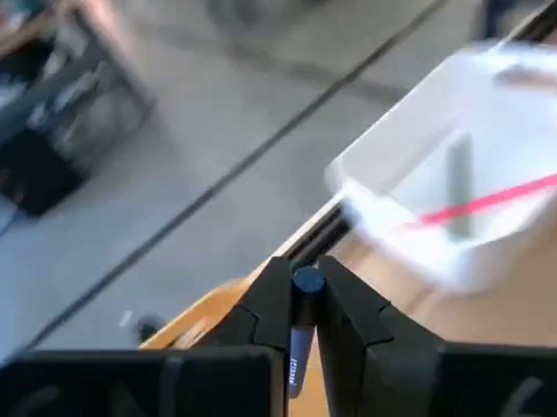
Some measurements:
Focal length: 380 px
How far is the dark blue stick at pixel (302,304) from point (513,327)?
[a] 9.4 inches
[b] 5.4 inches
[a]
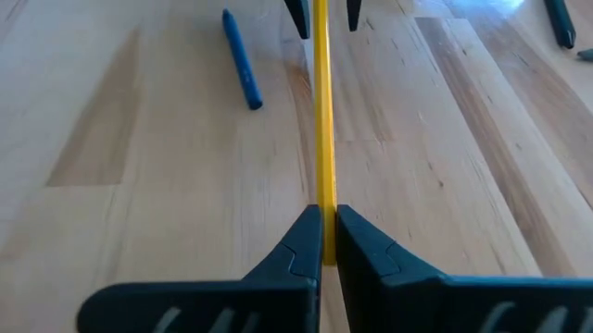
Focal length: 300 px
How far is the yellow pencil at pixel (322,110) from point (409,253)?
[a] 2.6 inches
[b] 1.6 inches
[a]
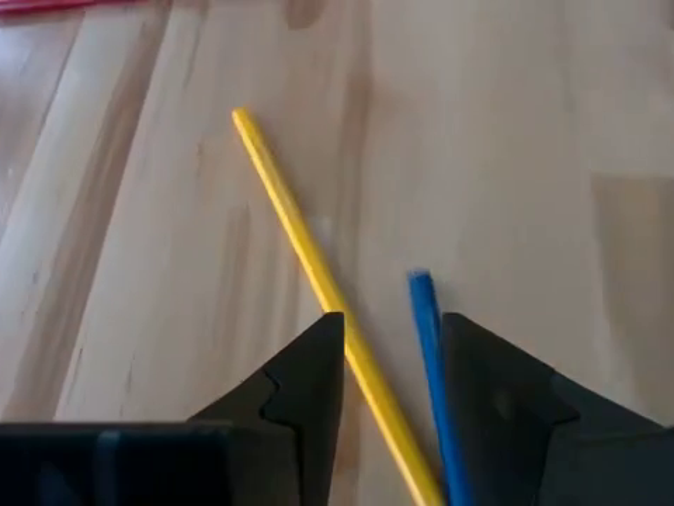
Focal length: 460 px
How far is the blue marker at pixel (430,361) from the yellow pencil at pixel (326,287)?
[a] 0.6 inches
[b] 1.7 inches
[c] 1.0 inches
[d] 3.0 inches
[b]
